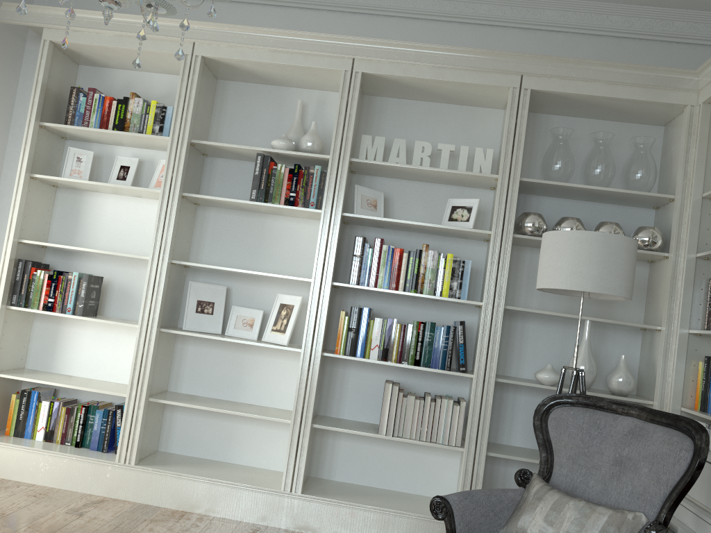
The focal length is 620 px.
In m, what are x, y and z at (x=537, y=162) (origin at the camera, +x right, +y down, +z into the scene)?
(1.13, -0.65, 3.83)

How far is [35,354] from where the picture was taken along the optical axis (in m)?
4.02

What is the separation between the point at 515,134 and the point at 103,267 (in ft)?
8.92

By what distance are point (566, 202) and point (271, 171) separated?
1810mm

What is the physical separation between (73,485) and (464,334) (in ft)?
7.85

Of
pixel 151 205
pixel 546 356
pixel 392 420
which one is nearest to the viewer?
pixel 392 420

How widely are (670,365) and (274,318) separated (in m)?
2.23

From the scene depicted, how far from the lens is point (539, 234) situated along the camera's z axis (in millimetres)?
3485

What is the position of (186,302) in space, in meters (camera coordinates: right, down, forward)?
(-1.03, 0.22, 3.75)

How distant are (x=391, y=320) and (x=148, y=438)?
1638mm

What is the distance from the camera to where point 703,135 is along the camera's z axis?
334cm

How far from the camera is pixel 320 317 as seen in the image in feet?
11.5

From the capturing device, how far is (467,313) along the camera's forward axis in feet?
12.4

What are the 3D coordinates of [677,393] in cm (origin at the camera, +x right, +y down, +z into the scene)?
(169, 67, 324)

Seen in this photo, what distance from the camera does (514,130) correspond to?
11.6ft

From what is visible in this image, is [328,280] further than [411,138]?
No

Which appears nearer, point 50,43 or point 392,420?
point 392,420

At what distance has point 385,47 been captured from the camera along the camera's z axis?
3568mm

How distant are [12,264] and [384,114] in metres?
2.47

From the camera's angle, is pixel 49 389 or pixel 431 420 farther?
pixel 49 389

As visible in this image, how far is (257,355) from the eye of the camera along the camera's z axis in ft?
12.8

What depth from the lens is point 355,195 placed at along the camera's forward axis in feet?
12.0

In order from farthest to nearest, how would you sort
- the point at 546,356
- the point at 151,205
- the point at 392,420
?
1. the point at 151,205
2. the point at 546,356
3. the point at 392,420
